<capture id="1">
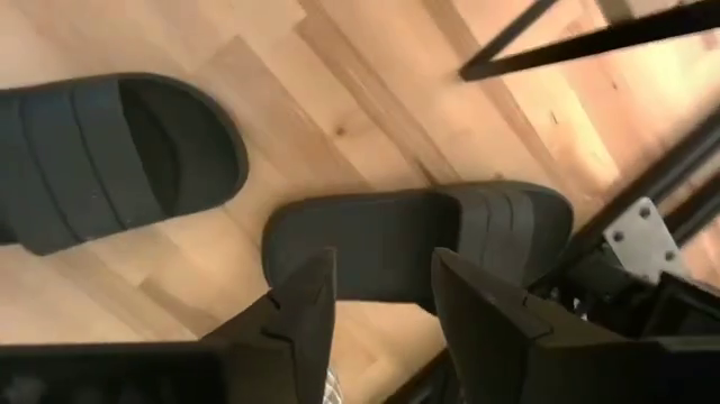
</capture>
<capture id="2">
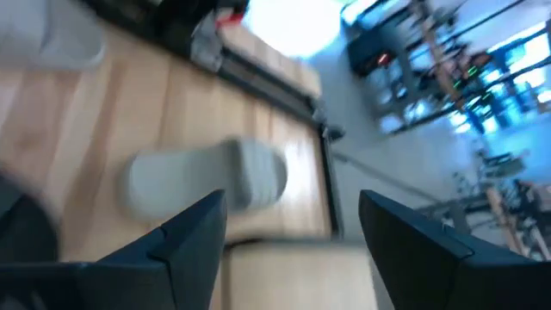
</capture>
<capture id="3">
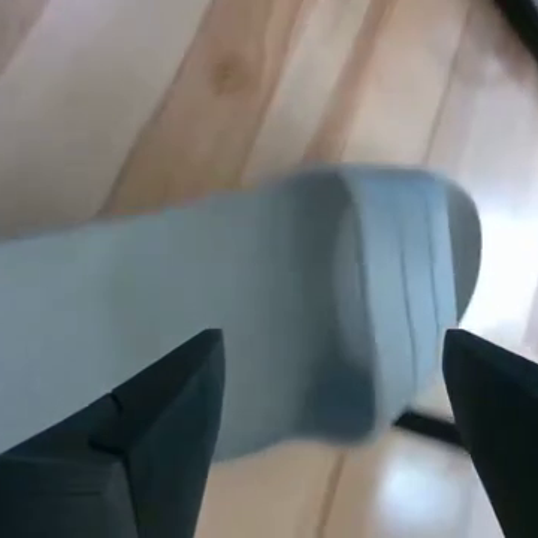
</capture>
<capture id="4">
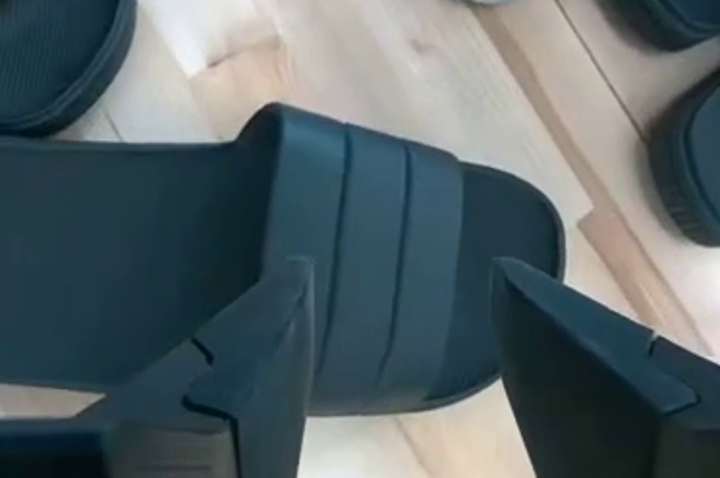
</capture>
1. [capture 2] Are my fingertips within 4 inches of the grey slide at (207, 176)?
No
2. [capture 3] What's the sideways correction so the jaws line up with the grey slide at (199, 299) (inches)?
Left by 1.9 inches
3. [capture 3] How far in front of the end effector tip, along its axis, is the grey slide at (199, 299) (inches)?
Around 2.8 inches
